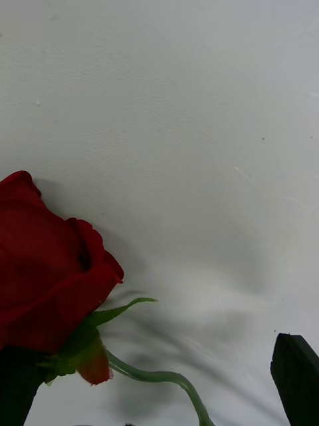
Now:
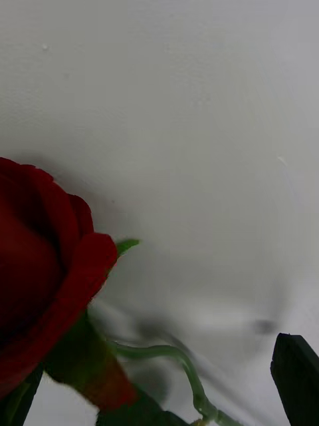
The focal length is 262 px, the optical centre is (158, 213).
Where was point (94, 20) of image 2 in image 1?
[73, 79]
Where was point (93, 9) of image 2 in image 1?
[71, 72]
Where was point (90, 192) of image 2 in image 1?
[83, 210]
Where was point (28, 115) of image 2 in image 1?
[29, 155]
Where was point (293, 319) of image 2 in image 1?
[272, 305]
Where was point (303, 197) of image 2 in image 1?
[260, 198]
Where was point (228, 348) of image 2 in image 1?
[218, 336]
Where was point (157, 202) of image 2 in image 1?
[139, 213]
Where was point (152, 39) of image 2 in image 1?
[118, 88]
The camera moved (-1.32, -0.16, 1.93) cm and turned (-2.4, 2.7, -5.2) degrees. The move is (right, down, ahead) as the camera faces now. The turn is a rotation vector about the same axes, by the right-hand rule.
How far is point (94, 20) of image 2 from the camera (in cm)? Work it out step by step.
Same point in image 1: (73, 79)
Lens distortion: small
Corrected for the turn = (73, 79) rotated by (2.4, -2.7, 5.2) degrees = (71, 54)
Shift in y = 54 - 20 = 34 px
Pixels from centre = 54 - 213 = -159 px
Depth = (focal length * move down - pixels from centre * move ahead) / shift = (262 * (-0.16) - (-159) * 1.93) / 34 = (-41.92 - (-306.87)) / 34 = 264.95 / 34 = 7.8 cm
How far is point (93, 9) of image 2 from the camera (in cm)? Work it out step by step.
Same point in image 1: (71, 72)
Lens distortion: small
Corrected for the turn = (71, 72) rotated by (2.4, -2.7, 5.2) degrees = (69, 47)
Shift in y = 47 - 9 = 38 px
Pixels from centre = 47 - 213 = -166 px
Depth = (focal length * move down - pixels from centre * move ahead) / shift = (262 * (-0.16) - (-166) * 1.93) / 38 = (-41.92 - (-320.38)) / 38 = 278.46 / 38 = 7.3 cm
